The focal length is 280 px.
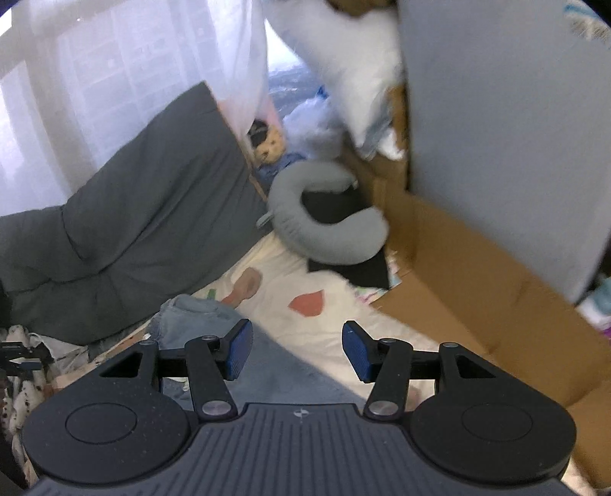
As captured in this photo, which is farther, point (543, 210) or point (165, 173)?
point (165, 173)

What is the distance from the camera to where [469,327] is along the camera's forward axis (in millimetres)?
521

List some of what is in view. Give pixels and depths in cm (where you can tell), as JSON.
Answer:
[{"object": "sheet", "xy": [325, 317], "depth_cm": 57.5}, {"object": "grey neck pillow", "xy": [325, 229], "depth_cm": 61.2}, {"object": "curtained window", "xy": [115, 76]}, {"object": "cardboard box", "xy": [477, 286], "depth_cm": 46.1}, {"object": "thick dark grey quilt", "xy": [153, 213], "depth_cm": 59.5}, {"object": "plush toy", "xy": [267, 148], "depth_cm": 67.4}]

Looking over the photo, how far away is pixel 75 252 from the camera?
1.824ft

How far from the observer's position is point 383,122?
50.8 centimetres

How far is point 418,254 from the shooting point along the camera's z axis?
62.6 centimetres

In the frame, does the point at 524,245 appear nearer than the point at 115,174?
Yes

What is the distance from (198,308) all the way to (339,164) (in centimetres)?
49.8

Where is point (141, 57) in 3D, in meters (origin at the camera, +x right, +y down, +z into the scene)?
(-0.396, -0.499, 0.467)

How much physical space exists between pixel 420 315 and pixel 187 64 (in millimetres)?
812

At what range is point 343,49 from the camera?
0.446 meters

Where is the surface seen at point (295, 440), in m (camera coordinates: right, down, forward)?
(-0.002, 0.035, 0.048)

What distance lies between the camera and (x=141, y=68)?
48.6cm

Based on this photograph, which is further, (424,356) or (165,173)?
(165,173)

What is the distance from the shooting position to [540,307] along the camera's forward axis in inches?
12.57

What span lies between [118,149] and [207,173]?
0.868 feet

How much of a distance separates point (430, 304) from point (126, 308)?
0.780 m

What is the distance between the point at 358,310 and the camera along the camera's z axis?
58.9 centimetres
